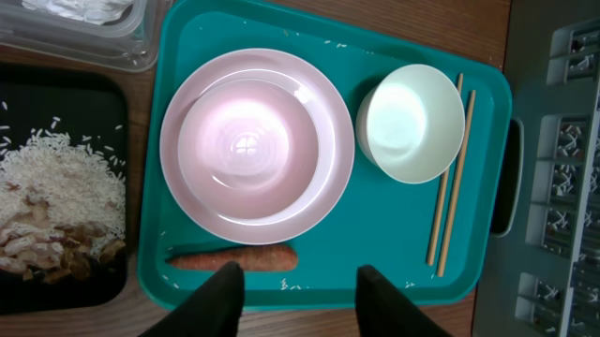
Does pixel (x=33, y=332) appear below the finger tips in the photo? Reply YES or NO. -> YES
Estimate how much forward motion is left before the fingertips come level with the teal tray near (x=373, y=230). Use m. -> 0.222m
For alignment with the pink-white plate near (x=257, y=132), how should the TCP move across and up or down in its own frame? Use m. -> left by 0.043m and down by 0.028m
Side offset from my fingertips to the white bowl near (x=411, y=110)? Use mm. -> right by 128mm
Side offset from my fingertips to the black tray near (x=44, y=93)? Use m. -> left by 0.212m
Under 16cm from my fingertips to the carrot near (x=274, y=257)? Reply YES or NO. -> NO
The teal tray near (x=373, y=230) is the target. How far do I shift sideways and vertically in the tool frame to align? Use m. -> right by 0.086m and down by 0.152m
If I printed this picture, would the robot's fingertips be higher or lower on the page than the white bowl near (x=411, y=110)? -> lower
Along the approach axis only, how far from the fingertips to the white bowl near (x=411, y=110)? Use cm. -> 27.6cm
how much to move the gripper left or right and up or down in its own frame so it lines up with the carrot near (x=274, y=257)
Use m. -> left by 0.026m and down by 0.139m
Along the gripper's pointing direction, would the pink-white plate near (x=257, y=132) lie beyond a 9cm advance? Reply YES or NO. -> YES
